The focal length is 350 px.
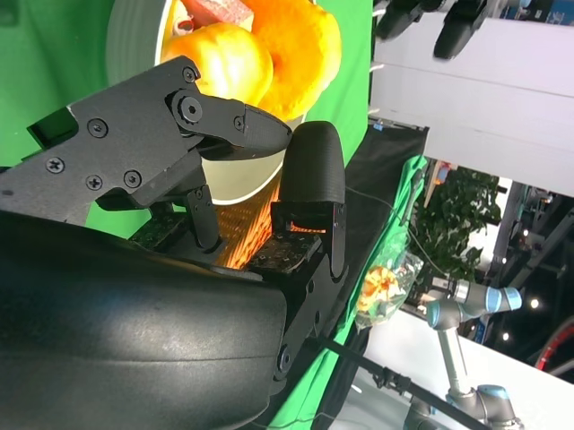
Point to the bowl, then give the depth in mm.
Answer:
(135, 37), 178 mm

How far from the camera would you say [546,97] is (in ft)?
6.350

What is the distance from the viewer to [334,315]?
921mm

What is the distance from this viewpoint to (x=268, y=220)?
38.1 centimetres

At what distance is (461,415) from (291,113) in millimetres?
782

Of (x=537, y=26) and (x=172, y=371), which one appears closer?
(x=172, y=371)

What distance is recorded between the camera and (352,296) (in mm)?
964

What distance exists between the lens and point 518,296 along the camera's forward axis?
119.4cm

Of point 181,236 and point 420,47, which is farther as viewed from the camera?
point 420,47

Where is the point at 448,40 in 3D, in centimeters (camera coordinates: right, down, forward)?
(15.1, -16.8, 33.3)

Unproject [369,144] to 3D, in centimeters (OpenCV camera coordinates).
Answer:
(27.0, -24.6, 122.9)

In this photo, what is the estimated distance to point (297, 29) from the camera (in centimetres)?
27.7

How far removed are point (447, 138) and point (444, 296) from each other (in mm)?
1582

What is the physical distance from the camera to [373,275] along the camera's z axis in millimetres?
1009

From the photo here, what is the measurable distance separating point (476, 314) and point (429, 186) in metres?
2.113

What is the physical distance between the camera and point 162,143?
10.4cm

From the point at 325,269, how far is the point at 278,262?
0.019 m

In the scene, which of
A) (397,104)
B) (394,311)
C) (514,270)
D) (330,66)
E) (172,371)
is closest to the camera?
(172,371)
